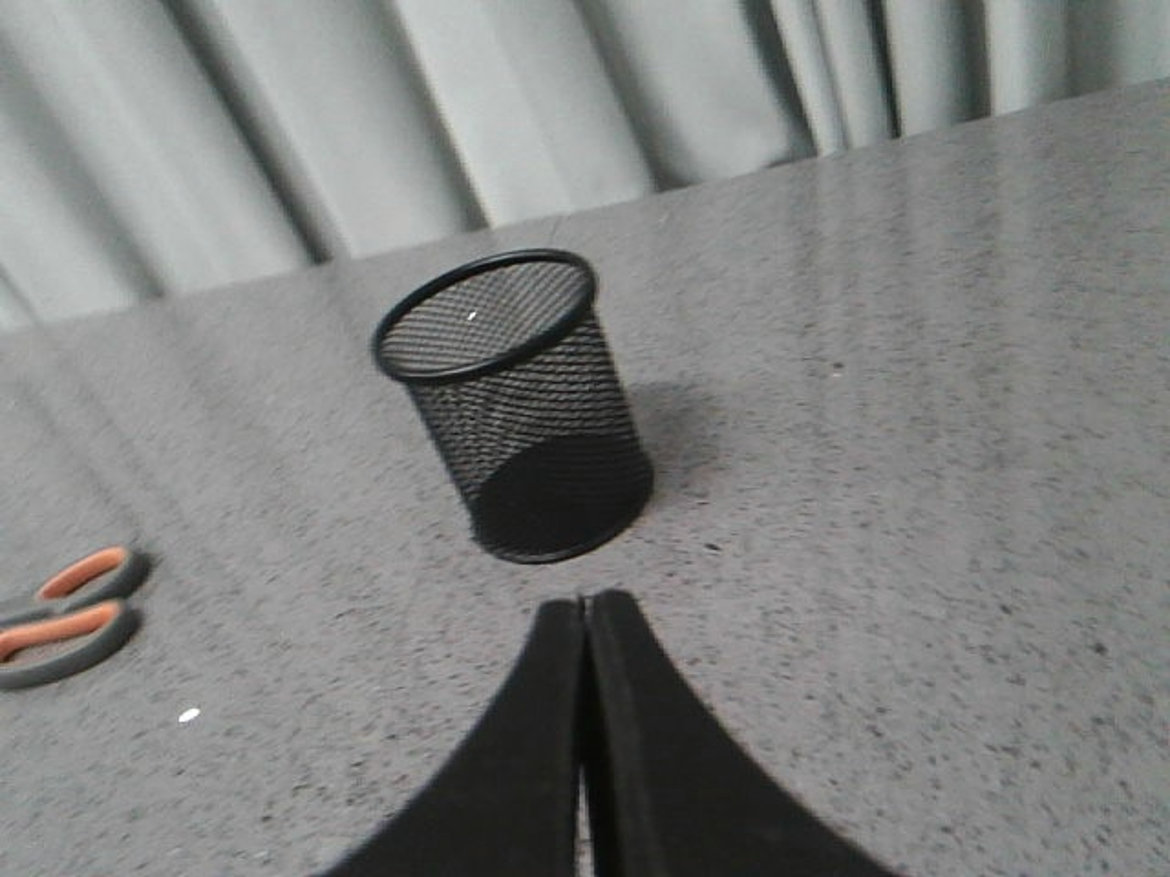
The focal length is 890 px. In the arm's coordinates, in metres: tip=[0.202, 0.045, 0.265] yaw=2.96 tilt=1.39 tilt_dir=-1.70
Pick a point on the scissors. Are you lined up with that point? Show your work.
Scissors: pixel (64, 612)
Spot straight below the gripper: below the image
Error right in the image: about -0.287 m
Error up in the image: about 0.226 m
Image right, in the arm's axes = (cos(yaw), sin(yaw)) = (cos(2.96), sin(2.96)) = (-0.984, 0.181)
Image up, in the arm's axes = (-sin(yaw), cos(yaw)) = (-0.181, -0.984)
Move = error right * image right + error up * image up = -0.287 * (-0.984, 0.181) + 0.226 * (-0.181, -0.984) = (0.242, -0.274) m
New position = tip + move = (0.202, 0.045) + (0.242, -0.274) = (0.444, -0.229) m
Length of the move = sqrt(0.242^2 + (-0.274)^2) = 0.366 m
Lined up (within 0.02 m)? 0.366 >= 0.02, so no
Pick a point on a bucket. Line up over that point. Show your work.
Bucket: pixel (516, 415)
Spot straight below the gripper: below the image
Error right in the image: about -0.047 m
Error up in the image: about 0.192 m
Image right, in the arm's axes = (cos(yaw), sin(yaw)) = (cos(2.96), sin(2.96)) = (-0.984, 0.181)
Image up, in the arm's axes = (-sin(yaw), cos(yaw)) = (-0.181, -0.984)
Move = error right * image right + error up * image up = -0.047 * (-0.984, 0.181) + 0.192 * (-0.181, -0.984) = (0.011, -0.197) m
New position = tip + move = (0.202, 0.045) + (0.011, -0.197) = (0.213, -0.152) m
Length of the move = sqrt(0.011^2 + (-0.197)^2) = 0.197 m
Already lined up (within 0.02 m)? 0.197 >= 0.02, so no
